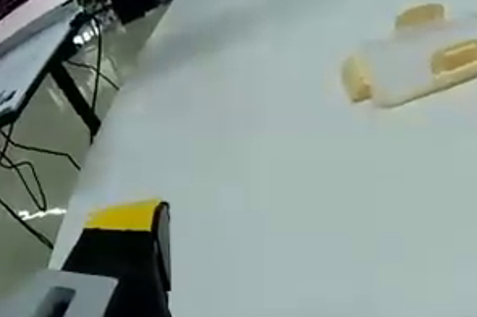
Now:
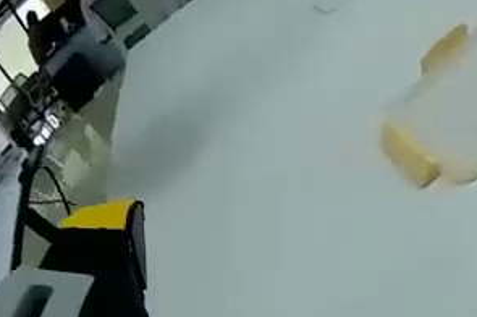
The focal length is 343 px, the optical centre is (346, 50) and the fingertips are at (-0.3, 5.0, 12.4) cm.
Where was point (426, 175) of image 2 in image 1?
[358, 92]
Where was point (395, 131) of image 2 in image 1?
[353, 61]
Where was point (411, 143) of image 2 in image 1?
[359, 69]
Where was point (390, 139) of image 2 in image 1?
[348, 66]
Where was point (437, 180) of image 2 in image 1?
[367, 100]
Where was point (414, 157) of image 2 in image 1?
[356, 79]
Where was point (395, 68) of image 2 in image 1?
[380, 25]
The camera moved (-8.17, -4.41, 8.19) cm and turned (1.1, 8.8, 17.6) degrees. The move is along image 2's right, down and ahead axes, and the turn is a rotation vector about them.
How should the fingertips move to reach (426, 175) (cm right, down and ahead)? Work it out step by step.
In image 1: (358, 92)
Lens distortion: large, but it has little effect on this depth
Without the rotation = (358, 92) rotated by (-1.1, -8.8, -17.6) degrees = (319, 101)
Shift in x = 319 − 426 = -107 px
Pixels from centre = 319 − 346 = -27 px
Depth = (focal length × move right − pixels from centre × move ahead) / shift = (343 × (-8.17) − (-27) × 8.19) / (-107) = (-2802.31 − (-221.13)) / (-107) = -2581.18 / (-107) = 24.1 cm
Right of the camera ≈ 6.0 cm
Down from the camera ≈ 9.4 cm
From the fingertips = (right, down, depth) − fingertips = (6.0, 9.4, 24.1) − (-0.3, 5.0, 12.4) = (6.3, 4.4, 11.7) cm
Would closing now pinch that exact spot? no
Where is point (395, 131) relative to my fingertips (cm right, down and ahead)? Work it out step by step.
In image 1: (353, 61)
Lens distortion: small
Without the rotation = (353, 61) rotated by (-1.1, -8.8, -17.6) degrees = (305, 73)
Shift in x = 305 − 395 = -90 px
Pixels from centre = 305 − 346 = -41 px
Depth = (focal length × move right − pixels from centre × move ahead) / shift = (343 × (-8.17) − (-41) × 8.19) / (-90) = (-2802.31 − (-335.79)) / (-90) = -2466.52 / (-90) = 27.4 cm
Right of the camera ≈ 4.0 cm
Down from the camera ≈ 6.6 cm
From the fingertips = (right, down, depth) − fingertips = (4.0, 6.6, 27.4) − (-0.3, 5.0, 12.4) = (4.3, 1.6, 15.0) cm
Would closing now pinch that exact spot? no
